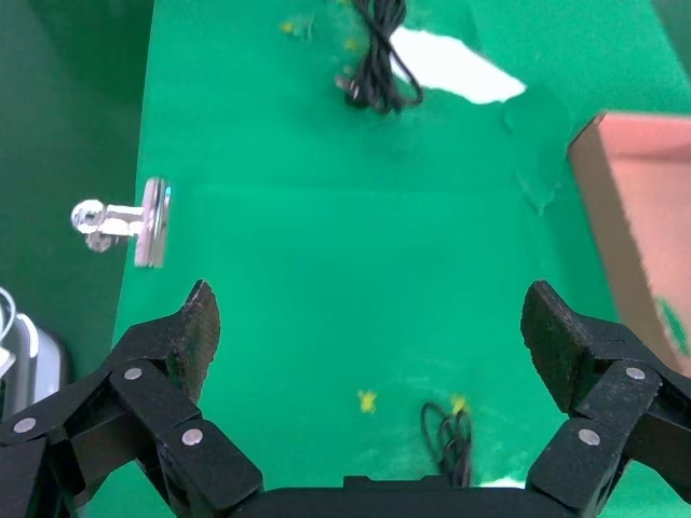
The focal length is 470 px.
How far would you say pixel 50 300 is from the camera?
33.1 centimetres

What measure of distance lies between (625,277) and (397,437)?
23.3cm

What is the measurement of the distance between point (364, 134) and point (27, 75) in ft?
1.01

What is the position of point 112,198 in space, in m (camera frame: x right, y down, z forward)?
(-0.186, -0.049, 0.372)

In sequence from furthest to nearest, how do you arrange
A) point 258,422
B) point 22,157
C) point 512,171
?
1. point 512,171
2. point 22,157
3. point 258,422

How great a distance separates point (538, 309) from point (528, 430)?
247mm

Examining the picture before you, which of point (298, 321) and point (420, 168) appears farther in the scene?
point (420, 168)

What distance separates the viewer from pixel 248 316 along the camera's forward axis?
0.35 meters

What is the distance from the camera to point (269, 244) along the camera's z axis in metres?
0.38

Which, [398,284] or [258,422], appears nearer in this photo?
[258,422]

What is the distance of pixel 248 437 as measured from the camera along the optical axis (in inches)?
12.22

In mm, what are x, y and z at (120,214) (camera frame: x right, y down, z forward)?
(-170, -34, 352)

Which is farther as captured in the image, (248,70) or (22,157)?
(248,70)

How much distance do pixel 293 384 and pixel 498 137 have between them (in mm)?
312

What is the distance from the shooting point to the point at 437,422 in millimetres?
336

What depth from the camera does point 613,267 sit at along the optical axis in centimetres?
40.5

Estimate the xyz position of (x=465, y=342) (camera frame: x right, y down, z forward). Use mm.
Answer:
(93, 65, 367)

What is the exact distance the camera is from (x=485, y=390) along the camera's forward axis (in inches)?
13.86

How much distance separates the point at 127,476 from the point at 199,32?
40.0 cm

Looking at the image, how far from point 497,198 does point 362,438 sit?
0.25 meters

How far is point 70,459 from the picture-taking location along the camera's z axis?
0.09 meters

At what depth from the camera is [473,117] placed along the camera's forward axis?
475 mm

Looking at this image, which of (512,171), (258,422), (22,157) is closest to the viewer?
(258,422)
